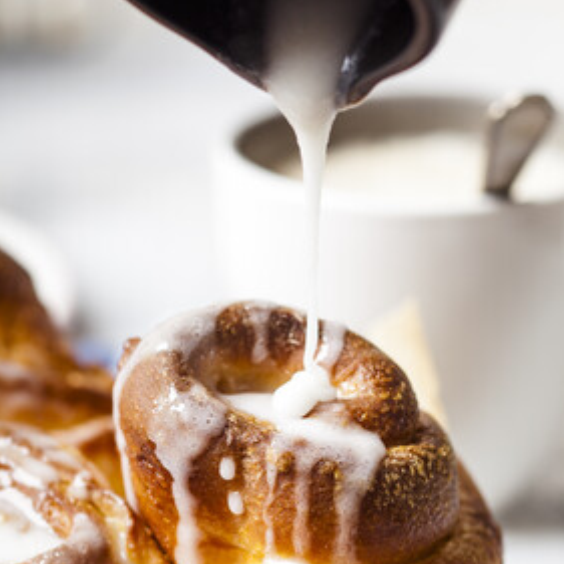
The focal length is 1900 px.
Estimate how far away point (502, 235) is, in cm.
48.9
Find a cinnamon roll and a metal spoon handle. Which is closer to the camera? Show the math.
Cinnamon roll: at (304, 472), depth ≈ 35.3 cm
Metal spoon handle: at (512, 137), depth ≈ 47.9 cm
Compare the depths: 35.3 < 47.9
Answer: cinnamon roll
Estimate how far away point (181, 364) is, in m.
0.360
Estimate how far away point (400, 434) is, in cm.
36.7
